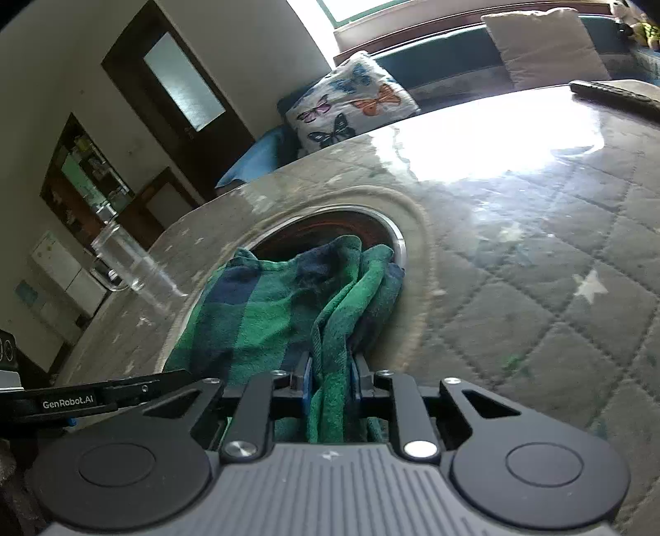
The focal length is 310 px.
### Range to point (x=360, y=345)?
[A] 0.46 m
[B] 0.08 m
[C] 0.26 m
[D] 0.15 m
[D] 0.15 m

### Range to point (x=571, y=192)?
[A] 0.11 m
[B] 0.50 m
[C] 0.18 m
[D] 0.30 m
[C] 0.18 m

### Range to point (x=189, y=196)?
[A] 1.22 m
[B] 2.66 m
[B] 2.66 m

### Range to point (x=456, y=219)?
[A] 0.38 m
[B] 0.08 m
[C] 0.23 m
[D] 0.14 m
[C] 0.23 m

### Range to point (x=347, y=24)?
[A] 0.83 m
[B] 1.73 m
[B] 1.73 m

